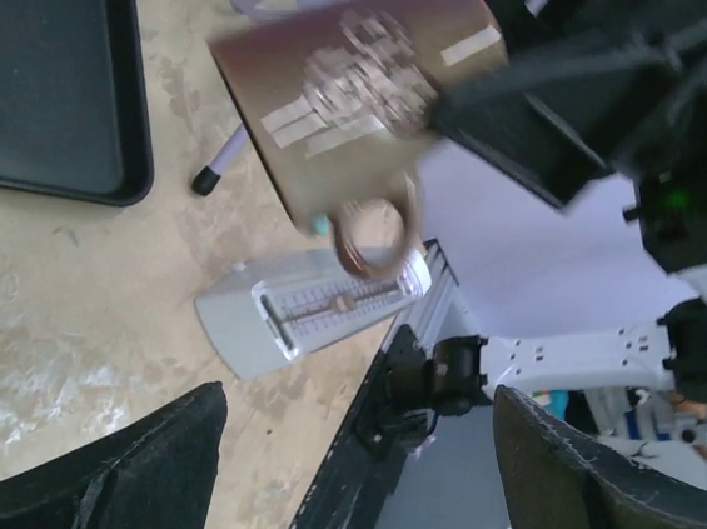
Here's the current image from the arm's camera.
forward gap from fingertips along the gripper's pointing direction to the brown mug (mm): 83
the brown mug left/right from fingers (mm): 7 to the left
